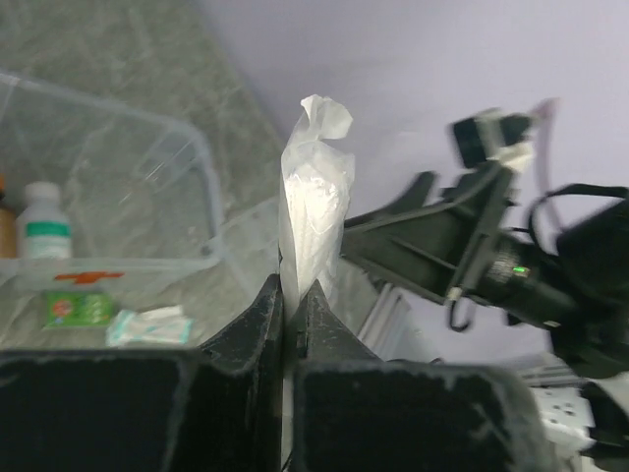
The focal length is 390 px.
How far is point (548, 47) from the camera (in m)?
0.518
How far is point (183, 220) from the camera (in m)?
0.517
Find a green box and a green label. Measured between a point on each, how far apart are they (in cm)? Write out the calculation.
Green box: pixel (71, 309), depth ≈ 36.9 cm
Green label: pixel (42, 228), depth ≈ 35.2 cm
Offset in the image plane ≈ 7.9 cm
Depth offset = 36.9 - 35.2 = 1.7 cm
Distance = √(offset in the image plane² + depth offset²) = √(7.9² + 1.7²) = 8.1 cm
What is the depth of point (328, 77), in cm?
67.8
